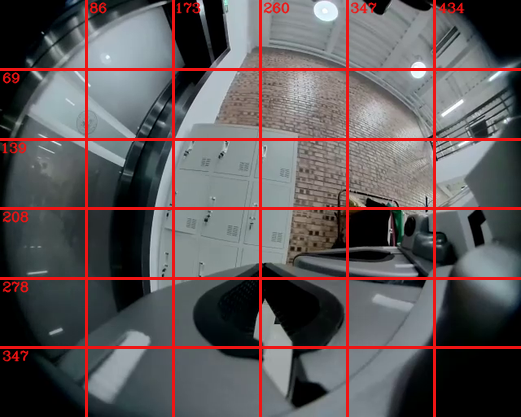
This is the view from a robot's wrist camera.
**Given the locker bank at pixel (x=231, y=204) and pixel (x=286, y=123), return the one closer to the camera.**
The locker bank at pixel (x=231, y=204).

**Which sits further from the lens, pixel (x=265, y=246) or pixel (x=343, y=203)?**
Pixel (x=343, y=203).

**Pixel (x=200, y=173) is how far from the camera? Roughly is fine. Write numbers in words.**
Eighty-one centimetres.

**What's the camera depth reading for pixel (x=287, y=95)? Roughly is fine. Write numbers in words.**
One hundred forty-five centimetres.

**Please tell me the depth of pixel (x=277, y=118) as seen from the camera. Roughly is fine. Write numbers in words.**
One hundred thirty-eight centimetres.

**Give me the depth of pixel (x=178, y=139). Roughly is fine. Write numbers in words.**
Seventy-eight centimetres.

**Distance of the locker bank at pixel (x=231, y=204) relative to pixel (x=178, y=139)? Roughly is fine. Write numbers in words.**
Sixty-seven centimetres.

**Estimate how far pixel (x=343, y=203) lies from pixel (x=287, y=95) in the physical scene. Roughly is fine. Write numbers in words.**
One hundred seventy-three centimetres.

